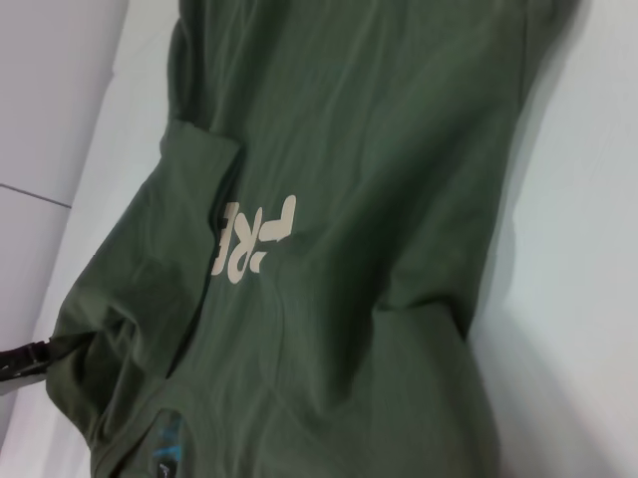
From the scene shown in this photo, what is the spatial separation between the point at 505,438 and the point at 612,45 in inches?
5.89

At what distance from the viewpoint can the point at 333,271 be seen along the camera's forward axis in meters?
0.278

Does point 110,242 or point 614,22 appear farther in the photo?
point 110,242

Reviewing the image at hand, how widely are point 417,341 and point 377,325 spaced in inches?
0.82

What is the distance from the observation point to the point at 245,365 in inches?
13.72

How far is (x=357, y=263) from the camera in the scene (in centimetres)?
27.6

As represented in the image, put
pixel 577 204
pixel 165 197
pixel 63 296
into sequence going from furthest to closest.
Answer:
pixel 63 296
pixel 165 197
pixel 577 204

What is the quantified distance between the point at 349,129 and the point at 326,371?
0.136m

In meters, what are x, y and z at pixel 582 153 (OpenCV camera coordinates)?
(0.095, -0.033, 0.224)

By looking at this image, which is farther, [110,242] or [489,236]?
[110,242]

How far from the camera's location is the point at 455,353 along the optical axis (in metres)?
0.246

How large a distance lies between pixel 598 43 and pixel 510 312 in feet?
0.347

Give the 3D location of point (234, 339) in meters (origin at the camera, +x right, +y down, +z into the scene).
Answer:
(-0.056, 0.060, 0.373)

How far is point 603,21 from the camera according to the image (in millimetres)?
228

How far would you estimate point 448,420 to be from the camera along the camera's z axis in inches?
9.07

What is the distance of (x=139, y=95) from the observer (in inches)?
29.61

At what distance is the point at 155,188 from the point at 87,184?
0.397 meters

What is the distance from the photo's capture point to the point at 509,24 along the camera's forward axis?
0.254 meters

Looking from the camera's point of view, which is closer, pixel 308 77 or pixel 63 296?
pixel 308 77

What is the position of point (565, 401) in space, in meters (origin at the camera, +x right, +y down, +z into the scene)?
(0.083, 0.055, 0.210)

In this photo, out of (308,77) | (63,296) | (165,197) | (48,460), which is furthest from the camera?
(63,296)

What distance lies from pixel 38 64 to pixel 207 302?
645mm

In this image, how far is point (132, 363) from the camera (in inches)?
18.32
